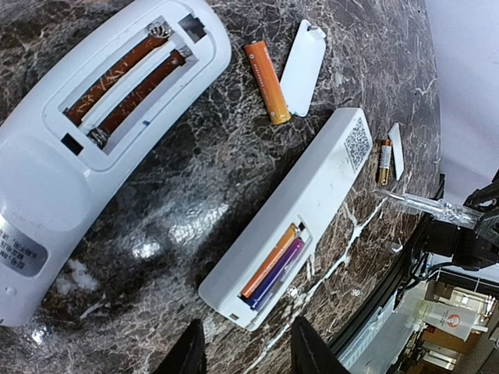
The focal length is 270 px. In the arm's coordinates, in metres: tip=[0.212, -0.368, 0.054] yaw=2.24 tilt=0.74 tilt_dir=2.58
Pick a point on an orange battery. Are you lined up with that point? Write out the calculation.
Orange battery: at (257, 52)
Spot straight below the gripper: (211, 301)
Offset right in the image ≈ 0.033 m
Offset up in the image ≈ 0.111 m
Image right, in the arm's axes = (cos(yaw), sin(yaw)) = (cos(2.24), sin(2.24)) = (-0.620, 0.784)
Image up, in the arm's axes = (-sin(yaw), cos(yaw)) = (-0.784, -0.620)
Move = offset right · image right + offset up · image up = 0.033 · (-0.620, 0.784) + 0.111 · (-0.784, -0.620) = (-0.107, -0.043) m
Target = tip + move = (0.212, -0.368) + (-0.107, -0.043) = (0.105, -0.411) m
Length of the move = √((-0.107)² + (-0.043)²) = 0.115 m
Lined up (within 0.02 m)? 0.115 ≥ 0.02, so no
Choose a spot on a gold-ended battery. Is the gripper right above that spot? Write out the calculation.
Gold-ended battery: at (385, 156)
Spot straight below the gripper: (211, 301)
Offset right in the image ≈ 0.198 m
Offset up in the image ≈ 0.055 m
Image right, in the arm's axes = (cos(yaw), sin(yaw)) = (cos(2.24), sin(2.24)) = (-0.620, 0.784)
Image up, in the arm's axes = (-sin(yaw), cos(yaw)) = (-0.784, -0.620)
Move = offset right · image right + offset up · image up = 0.198 · (-0.620, 0.784) + 0.055 · (-0.784, -0.620) = (-0.166, 0.121) m
Target = tip + move = (0.212, -0.368) + (-0.166, 0.121) = (0.046, -0.247) m
Length of the move = √((-0.166)² + 0.121²) = 0.205 m
Lined up (within 0.02 m)? 0.205 ≥ 0.02, so no
